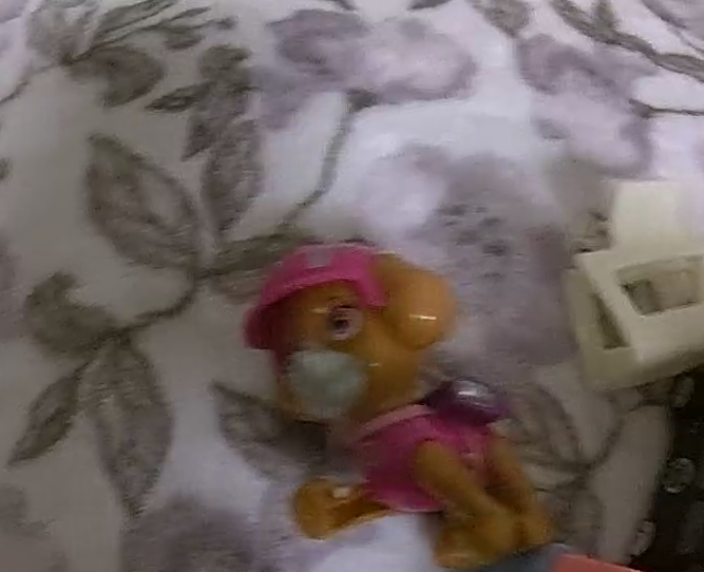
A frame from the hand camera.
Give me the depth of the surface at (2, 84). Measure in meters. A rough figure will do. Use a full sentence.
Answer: From the lens, the surface at (2, 84) is about 0.20 meters away.
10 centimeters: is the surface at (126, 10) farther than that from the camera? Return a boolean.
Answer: True
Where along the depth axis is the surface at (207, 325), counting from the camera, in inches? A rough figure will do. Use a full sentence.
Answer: From the viewpoint of this photo, the surface at (207, 325) is 6 inches away.
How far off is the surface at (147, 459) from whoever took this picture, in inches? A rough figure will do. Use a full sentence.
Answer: The distance between the lens and the surface at (147, 459) is 6 inches.
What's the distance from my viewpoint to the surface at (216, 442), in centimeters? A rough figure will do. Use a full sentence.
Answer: In camera coordinates, the surface at (216, 442) has a depth of 15 centimeters.
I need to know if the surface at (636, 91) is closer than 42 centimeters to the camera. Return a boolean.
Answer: True
